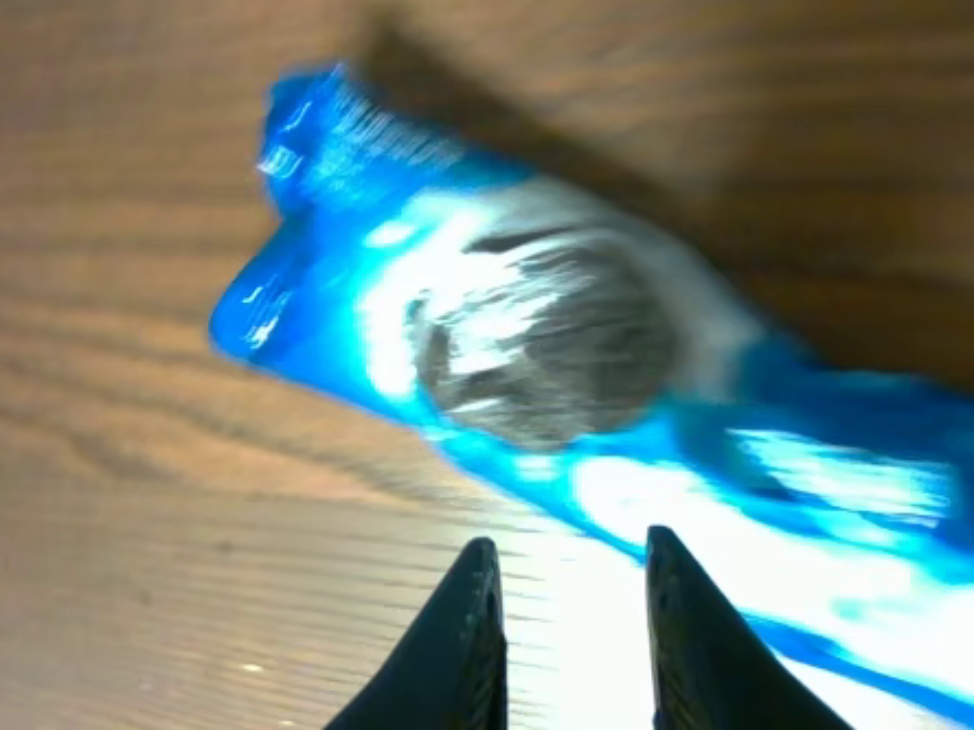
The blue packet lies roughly 2.4 inches from the fingertips.
